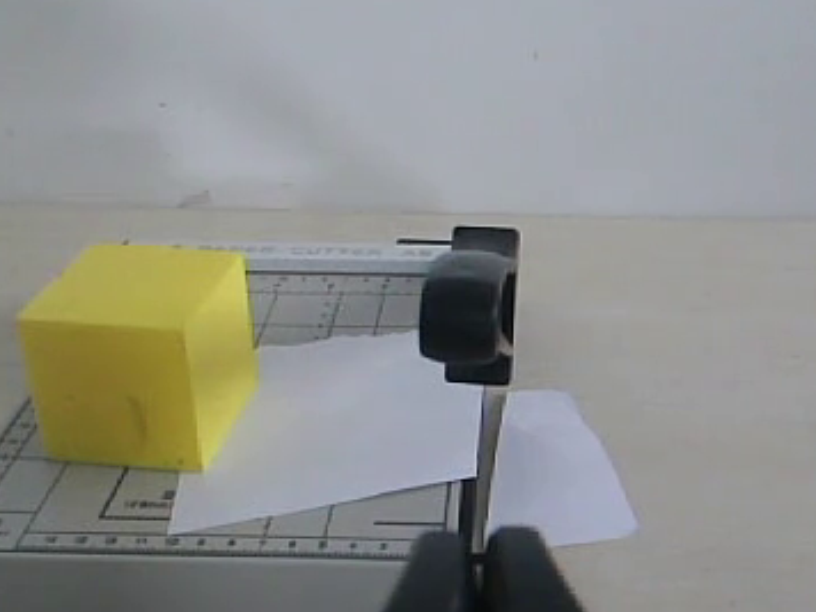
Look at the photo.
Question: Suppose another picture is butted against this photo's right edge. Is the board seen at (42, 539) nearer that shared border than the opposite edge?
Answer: no

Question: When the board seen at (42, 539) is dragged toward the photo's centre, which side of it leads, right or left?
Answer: right

